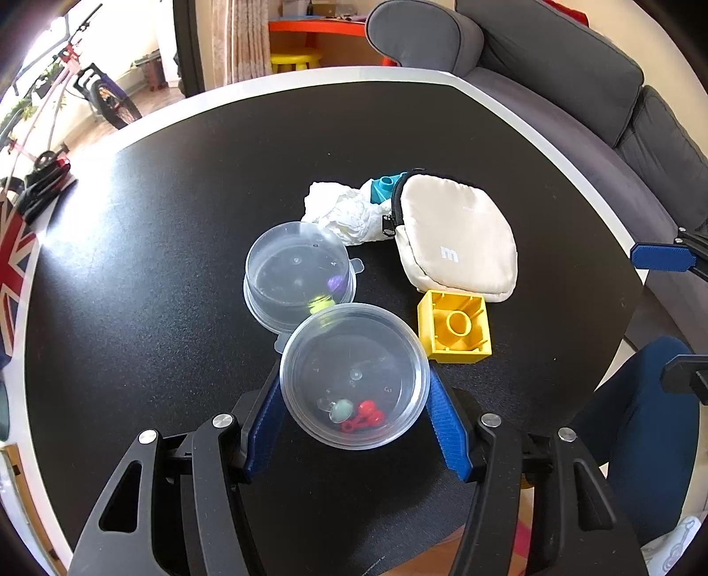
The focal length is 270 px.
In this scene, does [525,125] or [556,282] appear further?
[525,125]

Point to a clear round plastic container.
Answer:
(354, 376)

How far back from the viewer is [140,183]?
0.174 m

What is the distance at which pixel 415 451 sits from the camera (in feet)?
0.374

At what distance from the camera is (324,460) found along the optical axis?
0.108 meters

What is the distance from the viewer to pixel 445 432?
0.278 ft

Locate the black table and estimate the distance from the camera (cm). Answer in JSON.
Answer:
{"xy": [133, 311], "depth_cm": 12.6}

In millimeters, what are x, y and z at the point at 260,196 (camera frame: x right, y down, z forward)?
(-68, -74, 174)

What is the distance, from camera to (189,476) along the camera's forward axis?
9.4 cm

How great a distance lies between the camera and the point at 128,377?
0.109 m

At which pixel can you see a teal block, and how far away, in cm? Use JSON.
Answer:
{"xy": [383, 186], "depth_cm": 15.8}

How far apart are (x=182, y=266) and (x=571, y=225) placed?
0.343 meters

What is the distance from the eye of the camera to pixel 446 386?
94mm

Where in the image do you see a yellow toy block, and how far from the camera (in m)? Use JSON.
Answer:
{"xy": [455, 324], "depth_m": 0.126}

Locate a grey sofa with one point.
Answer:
[575, 67]

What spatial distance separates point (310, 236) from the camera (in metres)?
0.129

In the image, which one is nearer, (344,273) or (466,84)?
(344,273)

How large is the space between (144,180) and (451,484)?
0.325m

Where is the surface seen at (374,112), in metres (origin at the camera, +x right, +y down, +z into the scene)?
(0.019, -0.209, 0.249)

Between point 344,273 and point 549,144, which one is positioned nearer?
point 344,273

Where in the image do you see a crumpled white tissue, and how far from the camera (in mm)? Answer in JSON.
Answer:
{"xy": [340, 212], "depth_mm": 134}

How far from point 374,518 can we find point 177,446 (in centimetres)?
9.1

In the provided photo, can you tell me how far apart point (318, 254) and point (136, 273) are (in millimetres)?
129
